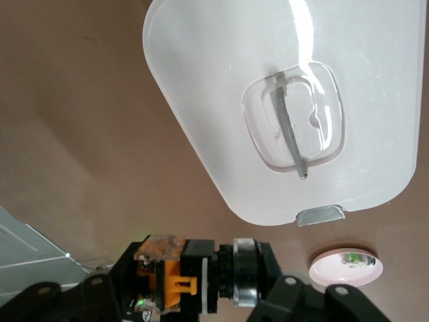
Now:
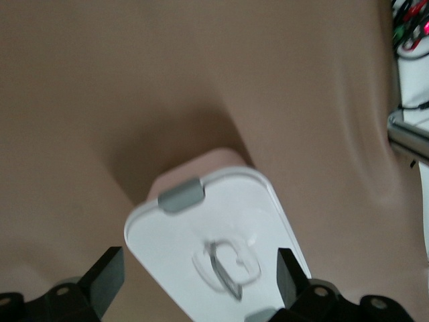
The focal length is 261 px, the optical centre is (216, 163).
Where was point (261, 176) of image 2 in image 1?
out of view
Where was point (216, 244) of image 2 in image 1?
[286, 80]
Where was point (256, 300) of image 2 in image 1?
[321, 190]
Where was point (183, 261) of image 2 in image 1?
[229, 105]
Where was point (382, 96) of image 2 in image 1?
out of view
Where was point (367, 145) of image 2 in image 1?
out of view
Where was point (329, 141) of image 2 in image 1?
out of view
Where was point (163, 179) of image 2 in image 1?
out of view
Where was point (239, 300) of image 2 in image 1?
[304, 177]
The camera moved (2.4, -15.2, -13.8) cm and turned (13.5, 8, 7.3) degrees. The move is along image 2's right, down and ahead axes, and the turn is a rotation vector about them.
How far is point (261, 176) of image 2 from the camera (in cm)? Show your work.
In image 1: out of view, so can't triangulate
Depth by eye: about 36.7 cm
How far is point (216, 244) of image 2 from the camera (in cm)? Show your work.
In image 1: (286, 80)
Lens distortion: small
With the camera's turn undone = (286, 80) rotated by (-13.5, -8, -7.3) degrees = (239, 140)
Shift in y = 140 - 244 = -104 px
Pixels from centre = 140 - 163 = -23 px
Depth = (focal length * move down - pixels from centre * move ahead) / shift = (261 * (-15.2) - (-23) * (-13.8)) / (-104) = (-3967.2 - 317.4) / (-104) = -4284.6 / (-104) = 41.2 cm
